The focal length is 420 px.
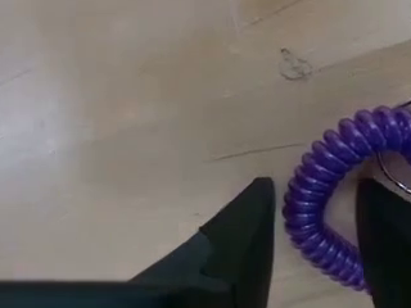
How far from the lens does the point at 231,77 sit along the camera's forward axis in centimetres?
8.9

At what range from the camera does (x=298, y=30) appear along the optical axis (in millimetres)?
82

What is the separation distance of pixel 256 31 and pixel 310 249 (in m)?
0.05

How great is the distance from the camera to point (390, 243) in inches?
3.04

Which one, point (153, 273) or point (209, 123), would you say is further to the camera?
point (209, 123)

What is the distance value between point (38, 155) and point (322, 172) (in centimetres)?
6.5

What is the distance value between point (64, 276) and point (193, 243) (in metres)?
0.06

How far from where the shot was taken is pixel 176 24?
0.09m

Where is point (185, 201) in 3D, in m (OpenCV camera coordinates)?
(-0.004, 0.011, 0.105)

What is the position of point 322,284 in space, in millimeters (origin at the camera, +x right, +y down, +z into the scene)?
(32, 36, 112)

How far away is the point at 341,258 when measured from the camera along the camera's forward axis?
95 millimetres

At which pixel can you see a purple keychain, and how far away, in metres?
[310,186], 0.089 metres

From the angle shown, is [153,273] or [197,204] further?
[197,204]

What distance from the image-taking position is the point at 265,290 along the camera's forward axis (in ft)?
0.29

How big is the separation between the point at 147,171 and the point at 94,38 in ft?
0.10

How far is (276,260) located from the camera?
0.11 meters

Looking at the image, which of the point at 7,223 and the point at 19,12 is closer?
the point at 19,12

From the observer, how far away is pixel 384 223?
0.262 feet
